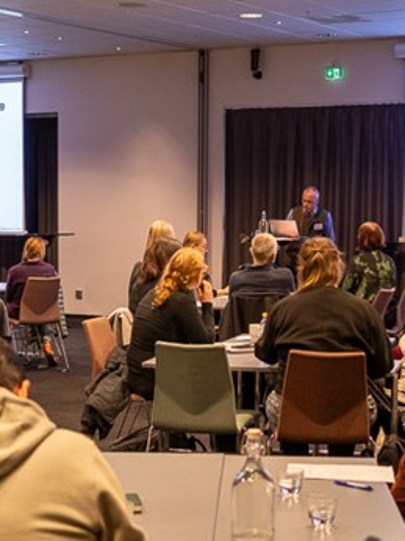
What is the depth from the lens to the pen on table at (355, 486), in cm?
334.6
